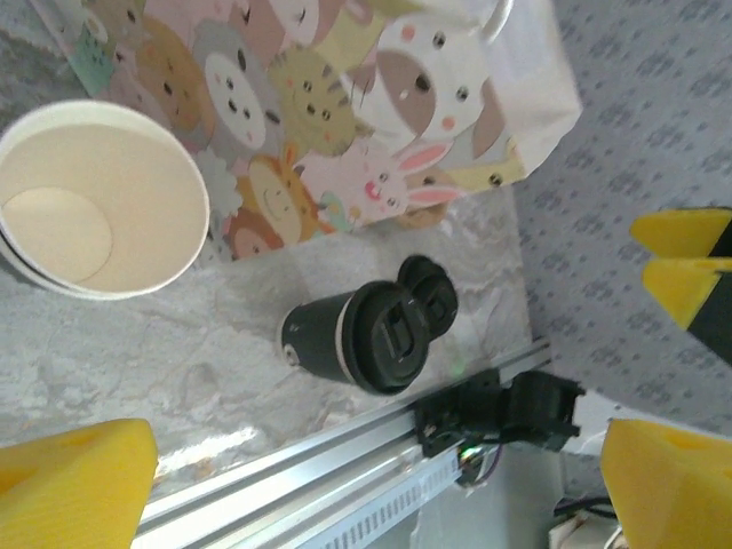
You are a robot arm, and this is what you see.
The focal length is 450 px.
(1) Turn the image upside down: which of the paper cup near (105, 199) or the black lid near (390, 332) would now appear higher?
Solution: the black lid
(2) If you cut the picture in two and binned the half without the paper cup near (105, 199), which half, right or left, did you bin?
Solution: right
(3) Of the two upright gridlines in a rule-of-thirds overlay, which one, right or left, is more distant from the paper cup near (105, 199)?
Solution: right
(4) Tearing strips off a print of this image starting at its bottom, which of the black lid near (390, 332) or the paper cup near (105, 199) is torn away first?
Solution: the black lid
